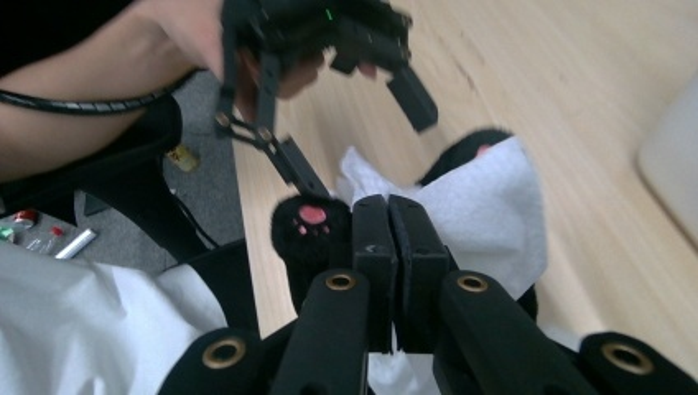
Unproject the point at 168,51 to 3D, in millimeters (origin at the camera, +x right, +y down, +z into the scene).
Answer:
(-136, -112, 270)

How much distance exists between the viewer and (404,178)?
1.081ft

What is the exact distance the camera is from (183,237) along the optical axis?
0.55 m

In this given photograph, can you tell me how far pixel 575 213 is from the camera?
0.28m

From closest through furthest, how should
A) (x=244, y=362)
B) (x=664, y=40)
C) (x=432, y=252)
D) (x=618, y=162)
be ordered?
(x=244, y=362)
(x=432, y=252)
(x=618, y=162)
(x=664, y=40)

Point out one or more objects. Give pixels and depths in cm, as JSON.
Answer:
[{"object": "wipe", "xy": [478, 204], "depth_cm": 10.4}]

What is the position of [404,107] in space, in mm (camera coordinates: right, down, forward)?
(38, -62, 242)

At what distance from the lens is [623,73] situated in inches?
13.21

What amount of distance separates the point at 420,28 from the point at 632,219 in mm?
294

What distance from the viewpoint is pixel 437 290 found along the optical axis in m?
0.07

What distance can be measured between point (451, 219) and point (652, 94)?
13.36 inches

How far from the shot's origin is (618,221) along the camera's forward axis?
0.900 feet

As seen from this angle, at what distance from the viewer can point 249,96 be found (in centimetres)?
19.6

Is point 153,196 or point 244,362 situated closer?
point 244,362

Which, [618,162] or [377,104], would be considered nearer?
[618,162]

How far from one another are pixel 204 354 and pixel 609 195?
12.91 inches

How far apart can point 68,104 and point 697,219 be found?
0.48 metres

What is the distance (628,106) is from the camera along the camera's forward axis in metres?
0.32
